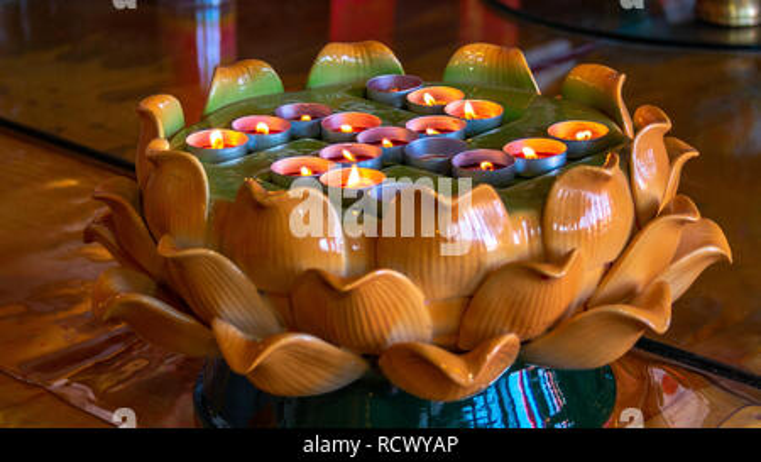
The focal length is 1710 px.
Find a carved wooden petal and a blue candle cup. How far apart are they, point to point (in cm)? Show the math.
Carved wooden petal: at (288, 361), depth ≈ 95.8 cm
Blue candle cup: at (433, 153), depth ≈ 107.7 cm
Offset across the image ≈ 14.9 cm
Depth offset = 107.7 - 95.8 = 11.9 cm
Distance = sqrt(offset across the image^2 + depth offset^2) = sqrt(14.9^2 + 11.9^2) = 19.1 cm
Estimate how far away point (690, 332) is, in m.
1.23
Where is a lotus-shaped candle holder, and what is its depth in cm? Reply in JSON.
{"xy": [406, 283], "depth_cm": 94.5}
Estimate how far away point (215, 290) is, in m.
0.98
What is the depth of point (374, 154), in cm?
106.7
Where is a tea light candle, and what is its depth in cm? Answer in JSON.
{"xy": [352, 178], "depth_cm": 102.4}
